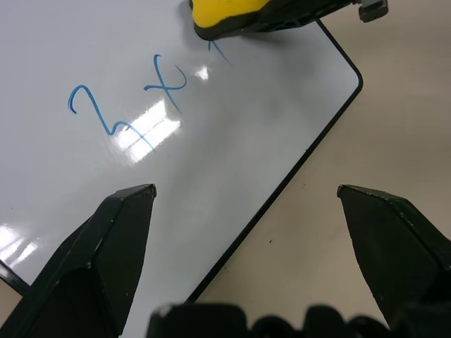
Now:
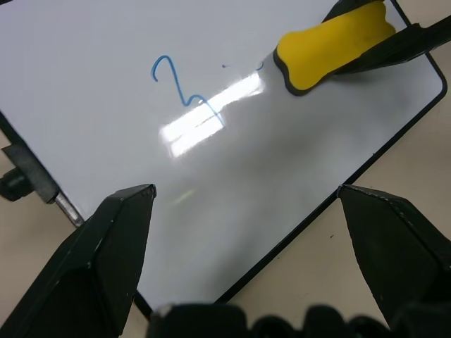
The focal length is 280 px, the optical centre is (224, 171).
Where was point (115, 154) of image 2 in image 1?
[40, 196]
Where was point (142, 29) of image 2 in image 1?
[52, 61]
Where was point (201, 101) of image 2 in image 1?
[126, 127]
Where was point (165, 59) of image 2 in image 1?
[81, 89]
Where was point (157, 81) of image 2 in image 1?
[76, 113]
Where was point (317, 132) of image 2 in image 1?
[248, 139]
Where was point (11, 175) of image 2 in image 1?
out of view
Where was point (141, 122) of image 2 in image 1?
[64, 158]
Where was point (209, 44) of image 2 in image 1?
[127, 68]
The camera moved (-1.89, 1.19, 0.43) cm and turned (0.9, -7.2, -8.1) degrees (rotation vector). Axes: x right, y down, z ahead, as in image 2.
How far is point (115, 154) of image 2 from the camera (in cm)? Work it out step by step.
In image 1: (40, 196)
Lens distortion: small
Without the rotation = (40, 196) rotated by (-0.9, 7.2, 8.1) degrees = (85, 177)
Parallax in x = 85 - 115 = -30 px
Pixels from centre = 85 - 224 = -139 px
Depth = (focal length * move right - pixels from centre * move ahead) / parallax = (280 * (-1.89) - (-139) * 0.43) / (-30) = (-529.2 - (-59.77)) / (-30) = -469.43 / (-30) = 15.6 cm
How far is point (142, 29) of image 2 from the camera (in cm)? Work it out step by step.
In image 1: (52, 61)
Lens distortion: small
Without the rotation = (52, 61) rotated by (-0.9, 7.2, 8.1) degrees = (113, 53)
Parallax in x = 113 - 142 = -29 px
Pixels from centre = 113 - 224 = -111 px
Depth = (focal length * move right - pixels from centre * move ahead) / parallax = (280 * (-1.89) - (-111) * 0.43) / (-29) = (-529.2 - (-47.73)) / (-29) = -481.47 / (-29) = 16.6 cm
